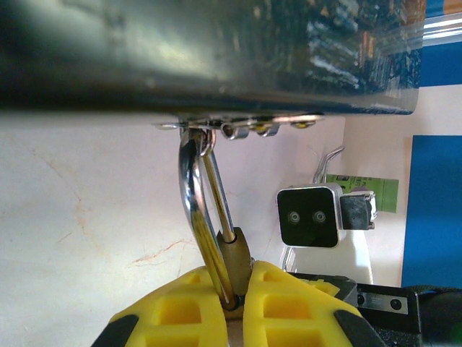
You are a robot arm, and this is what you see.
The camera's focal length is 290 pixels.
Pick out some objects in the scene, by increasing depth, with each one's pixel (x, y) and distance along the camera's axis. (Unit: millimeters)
1. black square camera: [310, 215]; 194 mm
2. green cylinder: [385, 191]; 402 mm

